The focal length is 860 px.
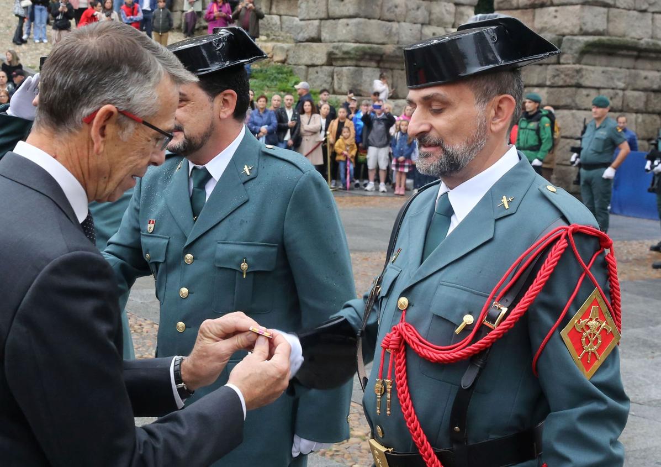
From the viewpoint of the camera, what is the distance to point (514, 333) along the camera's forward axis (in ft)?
6.90

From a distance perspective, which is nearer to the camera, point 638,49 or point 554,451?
point 554,451

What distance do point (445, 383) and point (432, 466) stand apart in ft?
0.68

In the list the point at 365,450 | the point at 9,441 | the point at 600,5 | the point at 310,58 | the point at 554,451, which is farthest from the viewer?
the point at 310,58

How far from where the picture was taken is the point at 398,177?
1577 centimetres

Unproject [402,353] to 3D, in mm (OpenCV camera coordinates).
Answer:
(188, 314, 2248)

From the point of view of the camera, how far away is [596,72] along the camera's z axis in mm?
16250

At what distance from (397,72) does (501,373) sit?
56.7ft

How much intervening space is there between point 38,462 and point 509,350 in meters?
1.12

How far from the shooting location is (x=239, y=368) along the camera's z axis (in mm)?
2096

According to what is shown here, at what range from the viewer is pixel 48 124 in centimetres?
183

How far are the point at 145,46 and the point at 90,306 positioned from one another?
24.9 inches

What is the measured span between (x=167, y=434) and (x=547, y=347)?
902 millimetres

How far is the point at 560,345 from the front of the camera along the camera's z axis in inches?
79.6

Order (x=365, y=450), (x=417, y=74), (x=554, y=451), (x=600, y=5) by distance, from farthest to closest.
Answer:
(x=600, y=5), (x=365, y=450), (x=417, y=74), (x=554, y=451)

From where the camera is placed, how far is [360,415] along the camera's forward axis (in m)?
5.02

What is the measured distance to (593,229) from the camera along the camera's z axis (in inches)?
84.4

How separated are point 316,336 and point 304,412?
47 centimetres

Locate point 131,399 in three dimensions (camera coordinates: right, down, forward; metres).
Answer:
(-0.52, 0.44, 2.25)

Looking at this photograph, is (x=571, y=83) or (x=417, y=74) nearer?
(x=417, y=74)

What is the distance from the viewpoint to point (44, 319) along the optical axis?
1.58m

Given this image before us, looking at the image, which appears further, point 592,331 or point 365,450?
point 365,450

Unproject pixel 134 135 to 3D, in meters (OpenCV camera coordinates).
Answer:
(-0.44, -0.22, 1.93)
